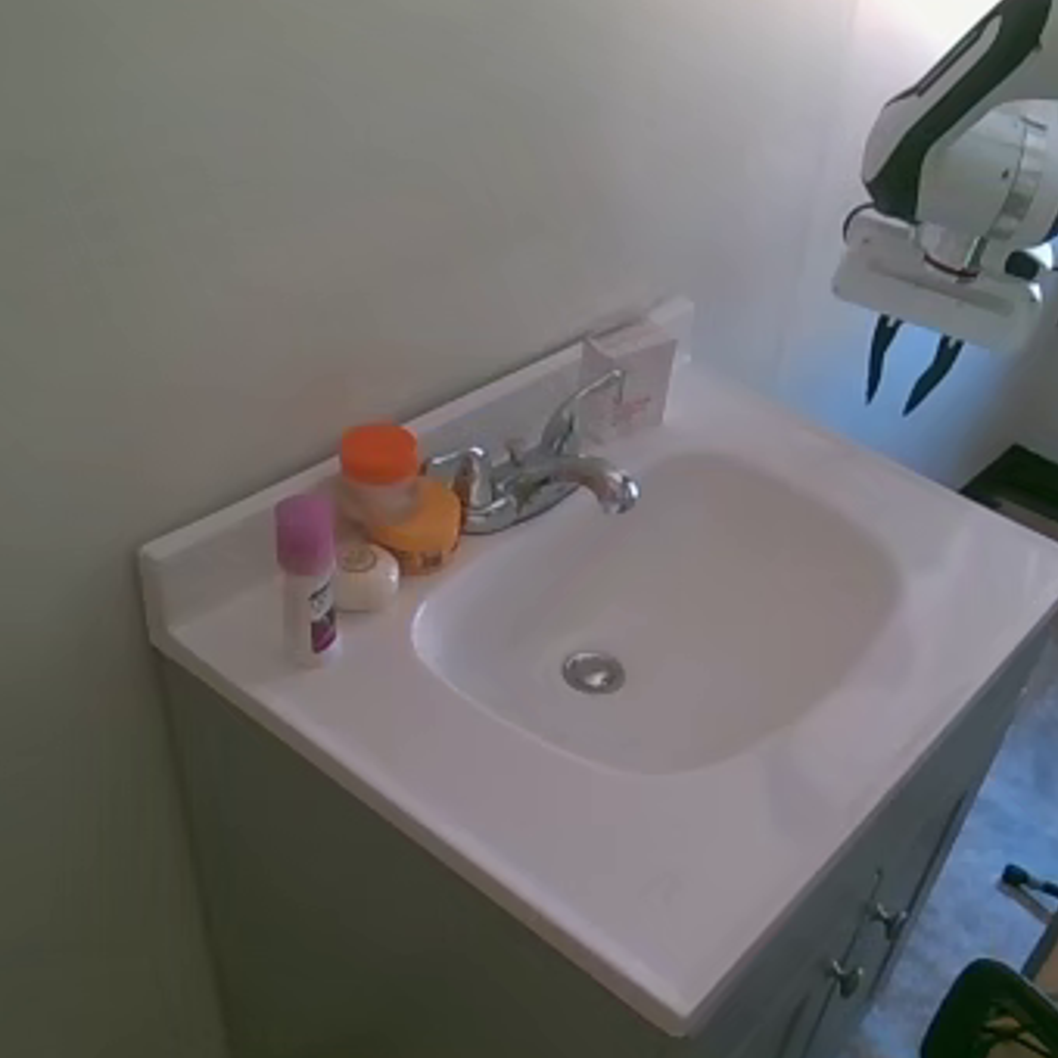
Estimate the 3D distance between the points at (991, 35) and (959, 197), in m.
0.143
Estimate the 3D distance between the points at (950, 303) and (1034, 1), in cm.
36.7
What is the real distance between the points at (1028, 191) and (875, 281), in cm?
21.0
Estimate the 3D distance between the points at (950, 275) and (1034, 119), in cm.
17.0
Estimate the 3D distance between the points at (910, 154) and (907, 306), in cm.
24.0
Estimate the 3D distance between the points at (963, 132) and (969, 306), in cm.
27.1
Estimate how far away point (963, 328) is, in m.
1.173
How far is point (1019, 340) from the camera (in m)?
1.166
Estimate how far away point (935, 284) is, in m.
1.156
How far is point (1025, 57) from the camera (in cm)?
81.8
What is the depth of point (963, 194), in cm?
97.4
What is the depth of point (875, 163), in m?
0.980
